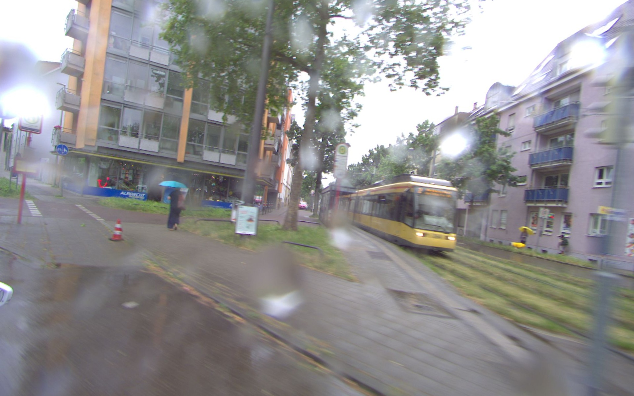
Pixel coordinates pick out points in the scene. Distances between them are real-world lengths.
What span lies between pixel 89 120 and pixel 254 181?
1554 cm

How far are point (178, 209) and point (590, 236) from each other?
75.5 feet

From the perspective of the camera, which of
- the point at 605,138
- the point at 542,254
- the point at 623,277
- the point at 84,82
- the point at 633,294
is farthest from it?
the point at 542,254

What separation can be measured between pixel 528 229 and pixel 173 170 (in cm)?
2523

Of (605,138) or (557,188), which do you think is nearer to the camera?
(605,138)

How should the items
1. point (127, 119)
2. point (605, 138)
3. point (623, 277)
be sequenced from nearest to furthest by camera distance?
point (623, 277) < point (605, 138) < point (127, 119)

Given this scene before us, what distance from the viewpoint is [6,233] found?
7.68m

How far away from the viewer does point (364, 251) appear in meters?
10.9

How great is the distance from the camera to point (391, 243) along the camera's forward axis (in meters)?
13.7

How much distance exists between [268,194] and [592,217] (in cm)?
3335

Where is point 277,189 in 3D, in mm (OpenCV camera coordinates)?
(-4911, -1980, 39187)

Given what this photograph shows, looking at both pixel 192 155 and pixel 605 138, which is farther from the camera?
pixel 192 155

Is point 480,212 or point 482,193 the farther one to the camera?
point 480,212

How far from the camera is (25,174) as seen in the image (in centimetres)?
866

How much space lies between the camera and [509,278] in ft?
33.4

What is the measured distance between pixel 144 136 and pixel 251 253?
17.7 m

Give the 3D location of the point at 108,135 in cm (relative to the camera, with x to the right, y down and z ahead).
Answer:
(-1306, -427, 2027)

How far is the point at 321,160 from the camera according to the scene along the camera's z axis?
100 feet

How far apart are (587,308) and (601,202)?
16.4m

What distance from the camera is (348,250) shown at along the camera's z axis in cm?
1097

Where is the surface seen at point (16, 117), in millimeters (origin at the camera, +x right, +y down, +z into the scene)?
(-7564, -2158, 8167)

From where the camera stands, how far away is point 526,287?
9.03 meters

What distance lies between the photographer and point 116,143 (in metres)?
20.5
